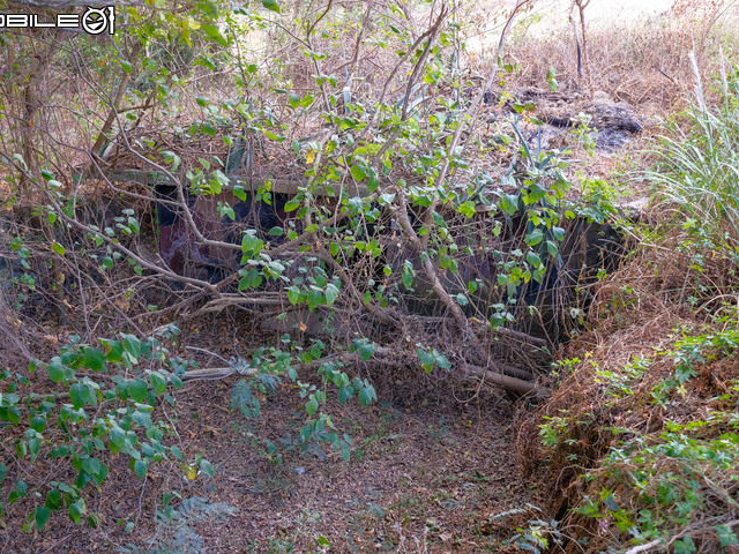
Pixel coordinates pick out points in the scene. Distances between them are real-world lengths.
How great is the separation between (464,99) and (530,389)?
2038mm

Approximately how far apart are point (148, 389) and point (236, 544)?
1.09m

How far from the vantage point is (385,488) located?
362 cm

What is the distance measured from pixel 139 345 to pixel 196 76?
2.78 metres

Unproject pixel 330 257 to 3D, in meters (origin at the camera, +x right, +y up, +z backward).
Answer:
(-0.24, 0.12, -3.70)

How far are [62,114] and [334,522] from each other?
3.35 m

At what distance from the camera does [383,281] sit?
3.83m

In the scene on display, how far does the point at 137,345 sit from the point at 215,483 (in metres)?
1.58

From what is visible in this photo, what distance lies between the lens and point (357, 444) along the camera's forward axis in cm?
396

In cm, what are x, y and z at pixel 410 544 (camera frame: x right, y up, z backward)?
(21, -136, -311)

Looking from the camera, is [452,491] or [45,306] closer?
[452,491]

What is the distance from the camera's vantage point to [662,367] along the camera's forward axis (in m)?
2.64

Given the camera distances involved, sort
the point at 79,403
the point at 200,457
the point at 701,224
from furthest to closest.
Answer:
1. the point at 701,224
2. the point at 200,457
3. the point at 79,403

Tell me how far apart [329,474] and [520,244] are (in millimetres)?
1987

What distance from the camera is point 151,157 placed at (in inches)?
180

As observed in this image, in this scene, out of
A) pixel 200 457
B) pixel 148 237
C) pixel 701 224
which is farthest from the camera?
pixel 148 237

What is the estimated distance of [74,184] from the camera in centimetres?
382

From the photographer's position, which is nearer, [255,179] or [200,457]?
[200,457]

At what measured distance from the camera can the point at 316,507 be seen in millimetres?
3480

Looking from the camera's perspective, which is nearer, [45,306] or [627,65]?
[45,306]

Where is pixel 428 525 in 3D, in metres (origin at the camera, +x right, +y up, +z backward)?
(0.32, -1.33, -3.26)

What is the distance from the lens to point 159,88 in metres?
3.17

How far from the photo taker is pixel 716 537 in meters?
1.79
